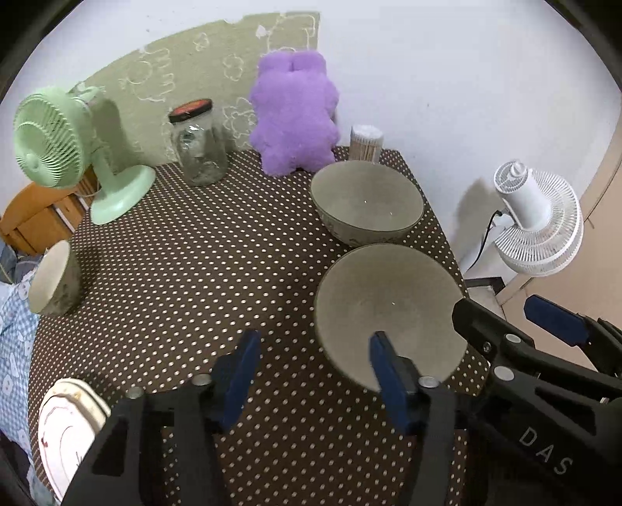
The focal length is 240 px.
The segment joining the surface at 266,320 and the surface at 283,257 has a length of 3 inches.
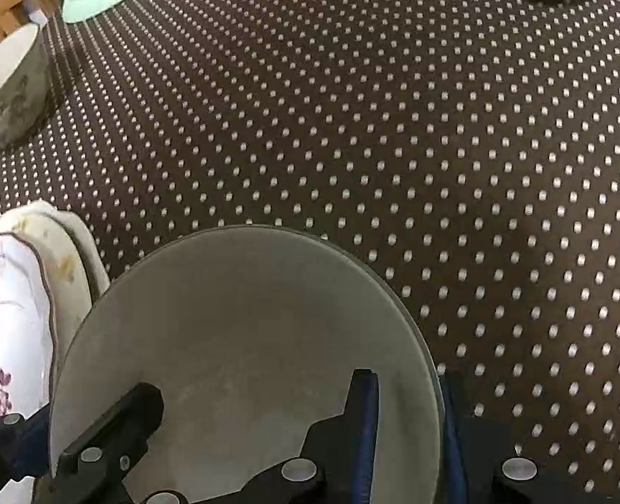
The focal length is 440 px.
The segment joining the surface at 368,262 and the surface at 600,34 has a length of 9 inches.
